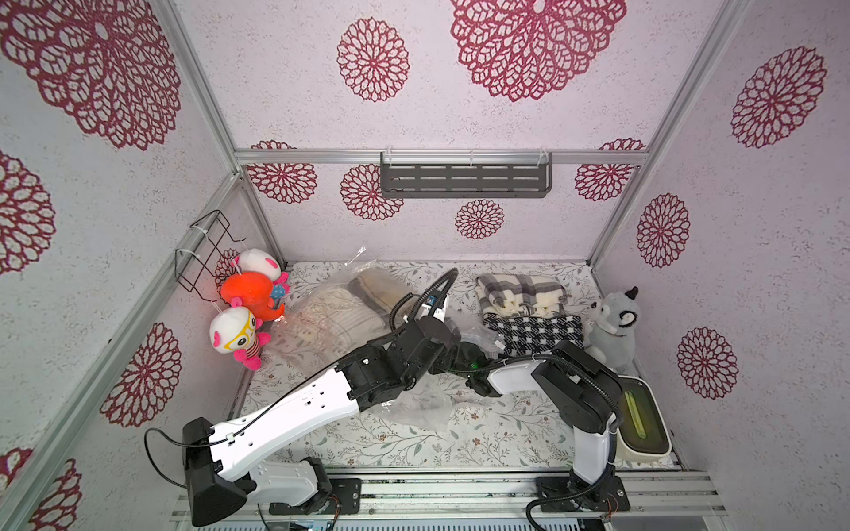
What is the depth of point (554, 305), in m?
1.039
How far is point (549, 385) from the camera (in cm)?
53.1
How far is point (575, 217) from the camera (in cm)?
113.9
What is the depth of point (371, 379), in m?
0.466
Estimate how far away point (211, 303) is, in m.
0.765
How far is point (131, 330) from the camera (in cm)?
60.3
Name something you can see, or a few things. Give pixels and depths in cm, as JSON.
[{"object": "grey cream plaid scarf", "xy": [532, 296], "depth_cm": 106.1}, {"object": "white plush doll with glasses", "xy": [232, 330], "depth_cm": 80.1}, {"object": "black wire basket", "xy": [207, 243], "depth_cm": 80.6}, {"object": "red orange plush toy", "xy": [254, 289], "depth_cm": 90.1}]
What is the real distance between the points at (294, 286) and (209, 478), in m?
0.853
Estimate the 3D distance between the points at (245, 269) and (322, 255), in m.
0.321
